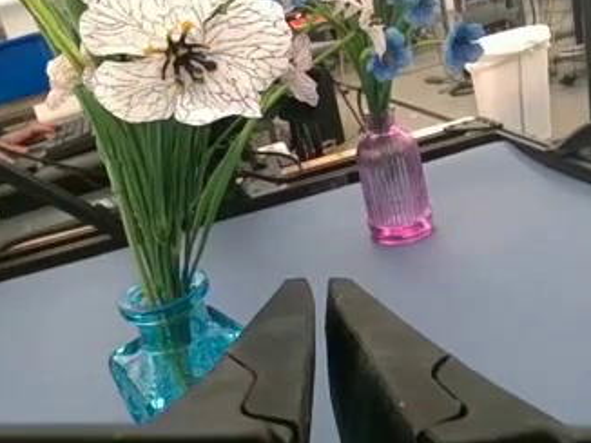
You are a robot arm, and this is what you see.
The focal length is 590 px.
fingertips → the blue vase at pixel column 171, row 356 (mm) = 191
